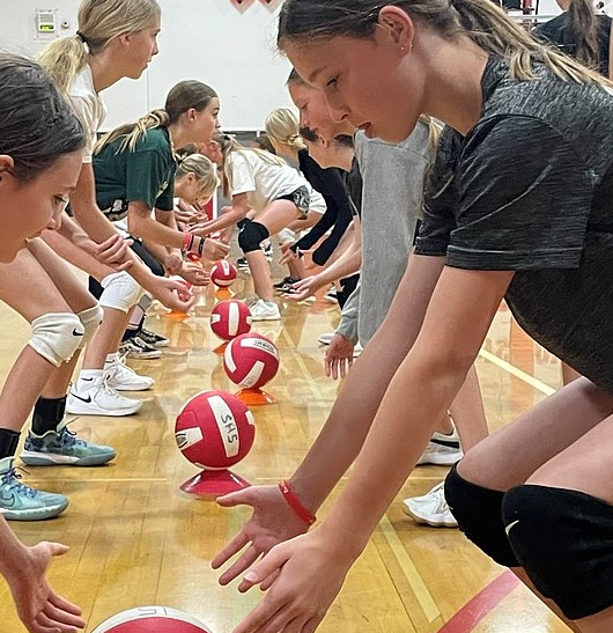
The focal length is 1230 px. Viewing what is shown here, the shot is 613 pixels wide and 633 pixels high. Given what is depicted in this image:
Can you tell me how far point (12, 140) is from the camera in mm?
1860

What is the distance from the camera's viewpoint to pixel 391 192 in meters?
4.01

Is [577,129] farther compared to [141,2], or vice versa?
[141,2]

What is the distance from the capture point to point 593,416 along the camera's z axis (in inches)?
88.5

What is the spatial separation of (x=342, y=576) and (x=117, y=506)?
2.59 metres

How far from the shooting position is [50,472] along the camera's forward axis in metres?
4.77

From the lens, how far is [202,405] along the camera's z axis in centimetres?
443

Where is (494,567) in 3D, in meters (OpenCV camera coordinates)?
(0.54, 0.73, 3.61)

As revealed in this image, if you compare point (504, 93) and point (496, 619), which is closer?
point (504, 93)

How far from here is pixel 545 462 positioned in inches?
86.4

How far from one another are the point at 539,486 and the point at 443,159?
2.08 feet

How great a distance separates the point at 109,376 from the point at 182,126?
170 centimetres

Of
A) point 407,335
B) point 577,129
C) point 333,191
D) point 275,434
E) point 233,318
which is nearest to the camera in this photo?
point 577,129

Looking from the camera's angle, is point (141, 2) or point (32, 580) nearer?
point (32, 580)

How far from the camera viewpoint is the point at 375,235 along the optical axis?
403 centimetres

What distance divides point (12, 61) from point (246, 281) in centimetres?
1278

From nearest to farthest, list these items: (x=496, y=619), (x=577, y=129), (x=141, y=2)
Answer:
(x=577, y=129) < (x=496, y=619) < (x=141, y=2)

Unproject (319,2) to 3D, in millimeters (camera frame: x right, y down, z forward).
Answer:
(19, -475, 1887)

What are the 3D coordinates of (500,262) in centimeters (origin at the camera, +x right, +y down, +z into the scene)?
(27, -8, 178)

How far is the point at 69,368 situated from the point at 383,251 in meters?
1.43

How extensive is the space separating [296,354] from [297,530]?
605 cm

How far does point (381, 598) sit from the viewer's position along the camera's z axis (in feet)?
10.9

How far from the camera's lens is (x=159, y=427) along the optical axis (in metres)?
5.70
